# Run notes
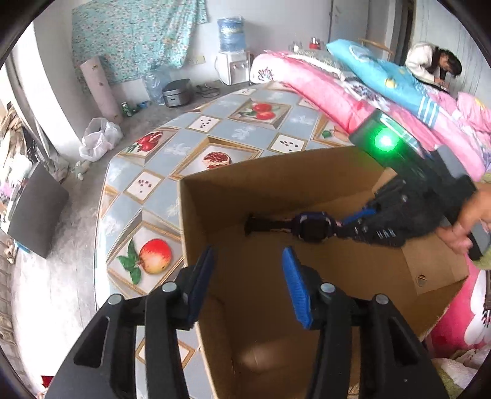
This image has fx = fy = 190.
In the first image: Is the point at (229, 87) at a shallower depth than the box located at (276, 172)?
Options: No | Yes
No
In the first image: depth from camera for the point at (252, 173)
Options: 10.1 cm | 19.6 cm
19.6 cm
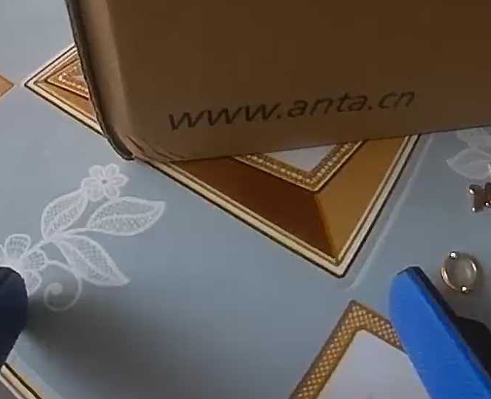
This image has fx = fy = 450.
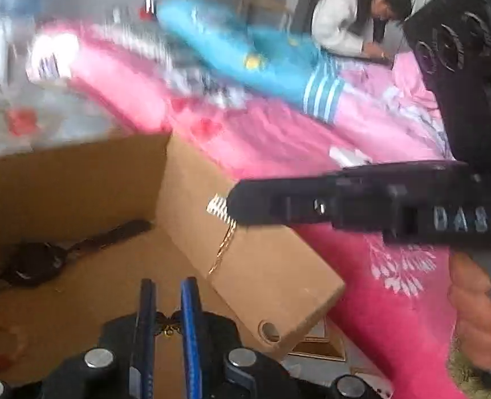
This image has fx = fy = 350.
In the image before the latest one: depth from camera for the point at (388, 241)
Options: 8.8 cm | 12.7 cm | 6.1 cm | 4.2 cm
12.7 cm
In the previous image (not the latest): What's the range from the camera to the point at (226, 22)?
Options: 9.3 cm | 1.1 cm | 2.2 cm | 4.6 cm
9.3 cm
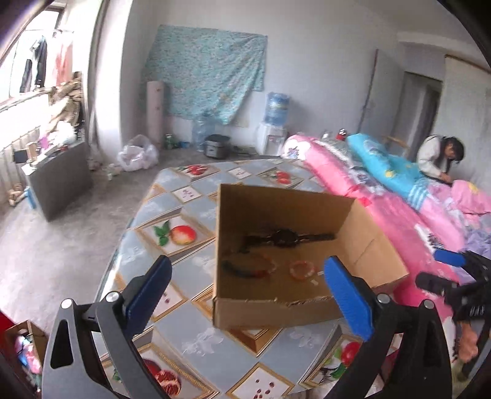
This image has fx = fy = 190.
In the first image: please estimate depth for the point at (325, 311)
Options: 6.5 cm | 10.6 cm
6.5 cm
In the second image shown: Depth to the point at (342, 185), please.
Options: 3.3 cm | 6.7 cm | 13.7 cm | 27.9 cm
13.7 cm
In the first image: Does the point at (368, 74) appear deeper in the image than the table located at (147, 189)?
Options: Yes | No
Yes
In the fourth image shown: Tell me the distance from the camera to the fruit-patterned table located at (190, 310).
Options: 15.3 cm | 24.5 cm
24.5 cm
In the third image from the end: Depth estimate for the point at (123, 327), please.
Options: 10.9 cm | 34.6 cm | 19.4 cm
10.9 cm
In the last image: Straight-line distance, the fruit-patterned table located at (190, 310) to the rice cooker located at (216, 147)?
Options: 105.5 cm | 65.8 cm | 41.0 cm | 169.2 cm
169.2 cm
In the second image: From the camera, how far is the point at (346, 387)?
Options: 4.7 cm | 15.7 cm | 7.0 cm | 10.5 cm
10.5 cm
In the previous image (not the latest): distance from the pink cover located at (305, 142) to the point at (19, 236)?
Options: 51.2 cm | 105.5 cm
51.2 cm
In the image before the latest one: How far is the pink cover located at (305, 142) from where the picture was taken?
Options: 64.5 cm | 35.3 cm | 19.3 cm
64.5 cm
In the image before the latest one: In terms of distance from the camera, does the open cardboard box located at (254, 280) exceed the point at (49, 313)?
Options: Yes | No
Yes
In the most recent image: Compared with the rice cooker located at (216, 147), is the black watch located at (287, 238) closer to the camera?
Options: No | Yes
Yes
